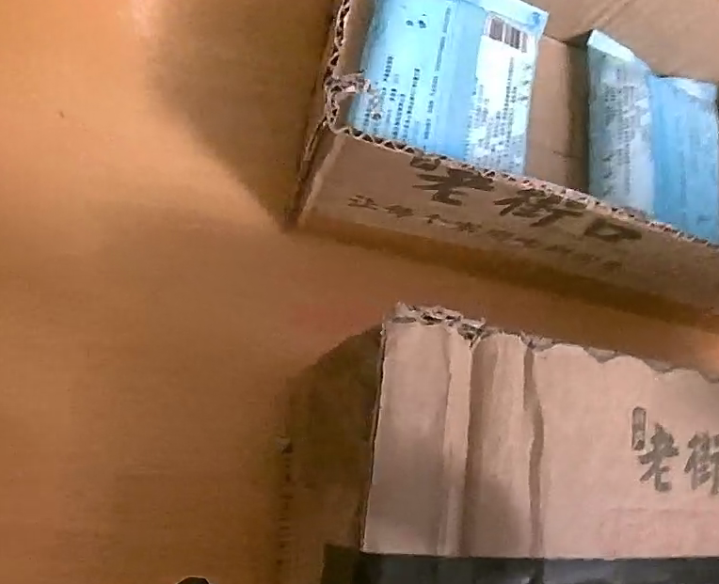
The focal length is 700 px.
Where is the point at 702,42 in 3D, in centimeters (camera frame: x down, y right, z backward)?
(-12.5, 15.5, -28.9)

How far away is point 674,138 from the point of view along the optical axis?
0.283m

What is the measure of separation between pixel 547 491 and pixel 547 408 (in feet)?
0.067

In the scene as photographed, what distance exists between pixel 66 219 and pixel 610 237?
18.4 cm

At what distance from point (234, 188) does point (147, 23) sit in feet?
0.271

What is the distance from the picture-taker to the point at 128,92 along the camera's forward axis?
9.82 inches

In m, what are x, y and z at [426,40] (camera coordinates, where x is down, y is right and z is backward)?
(-0.100, 0.024, -0.263)

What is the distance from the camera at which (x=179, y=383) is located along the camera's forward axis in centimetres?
22.8

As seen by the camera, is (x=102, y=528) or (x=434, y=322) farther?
(x=102, y=528)

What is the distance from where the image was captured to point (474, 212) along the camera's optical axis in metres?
0.218

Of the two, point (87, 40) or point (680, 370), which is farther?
point (87, 40)

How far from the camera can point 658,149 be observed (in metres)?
0.278

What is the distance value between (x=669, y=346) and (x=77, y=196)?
0.250 meters

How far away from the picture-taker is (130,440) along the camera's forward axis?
0.219m

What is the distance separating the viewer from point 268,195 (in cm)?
25.4

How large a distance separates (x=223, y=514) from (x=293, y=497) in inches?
1.16

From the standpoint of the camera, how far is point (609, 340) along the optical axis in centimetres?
28.1

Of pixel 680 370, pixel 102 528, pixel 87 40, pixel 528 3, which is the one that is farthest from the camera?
pixel 528 3

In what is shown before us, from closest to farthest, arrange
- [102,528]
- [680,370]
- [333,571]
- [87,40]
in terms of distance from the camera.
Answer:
[333,571] < [680,370] < [102,528] < [87,40]

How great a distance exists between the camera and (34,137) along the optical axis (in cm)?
23.5

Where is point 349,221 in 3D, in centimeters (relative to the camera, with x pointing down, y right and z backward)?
(-2.4, -0.4, -23.7)

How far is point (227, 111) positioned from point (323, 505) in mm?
155

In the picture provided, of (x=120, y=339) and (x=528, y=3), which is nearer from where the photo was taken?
(x=120, y=339)
